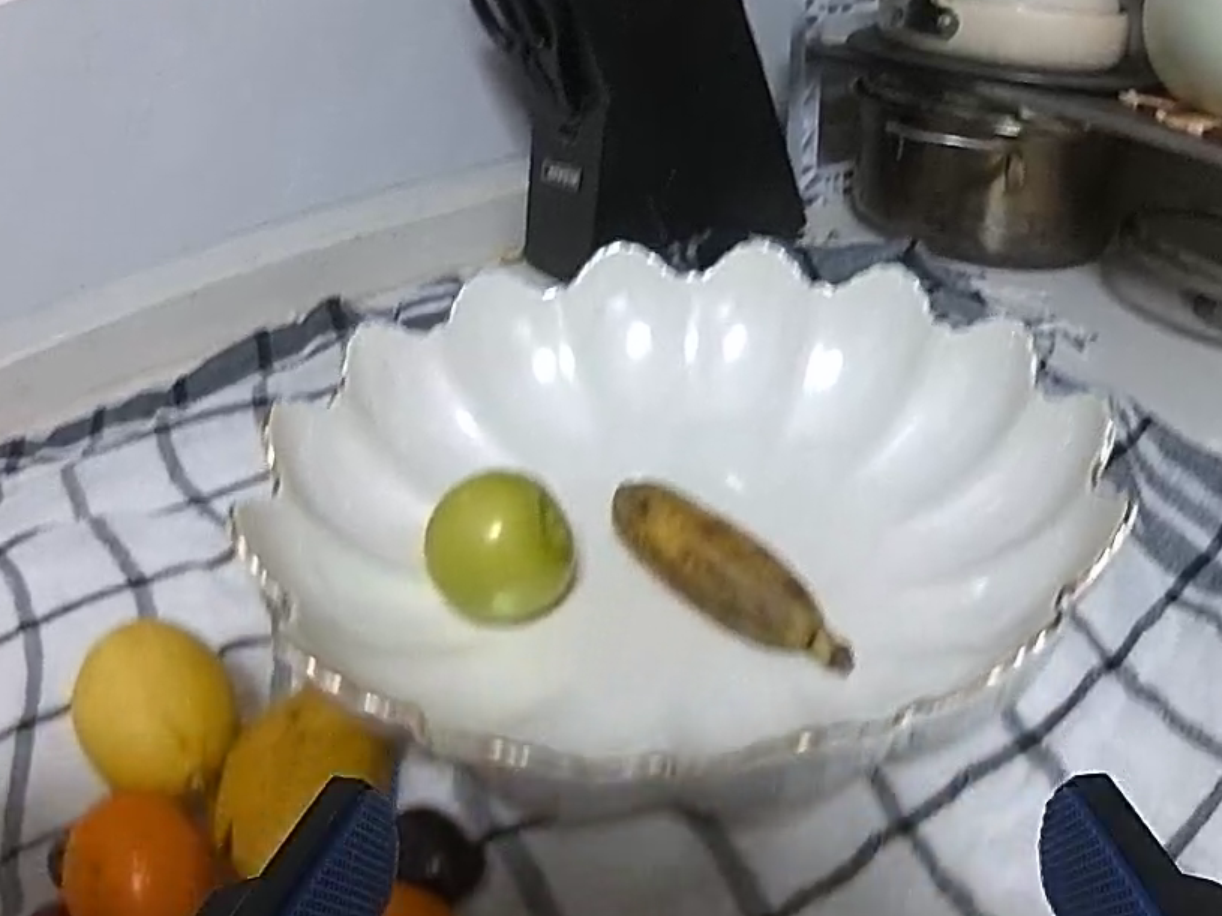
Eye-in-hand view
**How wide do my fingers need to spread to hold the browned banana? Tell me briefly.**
2.9 cm

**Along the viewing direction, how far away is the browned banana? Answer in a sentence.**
The camera is 28.8 cm from the browned banana.

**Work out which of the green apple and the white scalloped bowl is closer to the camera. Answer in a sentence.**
That would be the green apple.

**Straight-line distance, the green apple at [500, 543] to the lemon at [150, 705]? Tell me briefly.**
About 11.7 cm apart.

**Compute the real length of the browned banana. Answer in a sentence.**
It comes to about 9.9 cm.

